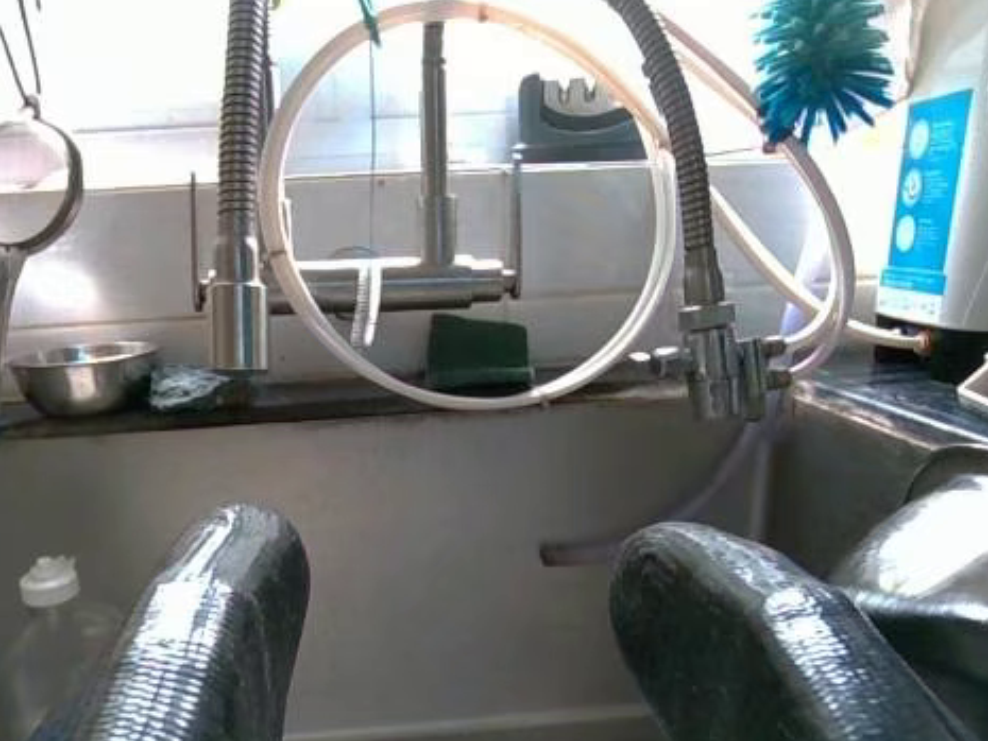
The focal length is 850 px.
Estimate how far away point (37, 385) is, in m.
0.477
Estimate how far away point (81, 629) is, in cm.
45.6
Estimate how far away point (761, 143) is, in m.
0.399
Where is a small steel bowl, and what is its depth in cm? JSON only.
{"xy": [98, 376], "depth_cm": 47.7}
